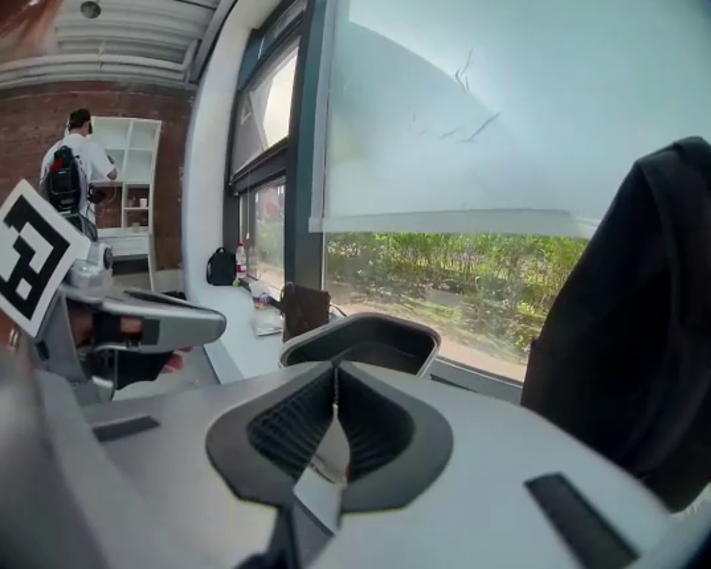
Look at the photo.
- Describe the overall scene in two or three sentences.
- A robot gripper is held over a light-coloured table beside a large window with a pale blind partly lowered, and greenery is visible outside. A dark tray sits at the table's far edge, and a large black fabric item stands on the right. In the background on the left, a person in a white top faces a white shelf against a brick wall.
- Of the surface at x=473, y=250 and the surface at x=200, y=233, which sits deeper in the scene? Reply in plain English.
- Looks like the surface at x=200, y=233.
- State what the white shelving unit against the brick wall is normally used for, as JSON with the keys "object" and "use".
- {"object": "white shelving unit", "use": "storing and displaying items"}
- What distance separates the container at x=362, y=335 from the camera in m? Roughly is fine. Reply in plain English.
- Roughly 0.40 meters.
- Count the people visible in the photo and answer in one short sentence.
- There is one person visible.
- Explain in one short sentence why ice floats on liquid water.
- Ice floats because it is less dense than liquid water.
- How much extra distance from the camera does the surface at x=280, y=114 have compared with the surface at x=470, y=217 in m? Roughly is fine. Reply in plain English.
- Roughly 0.47 meters.
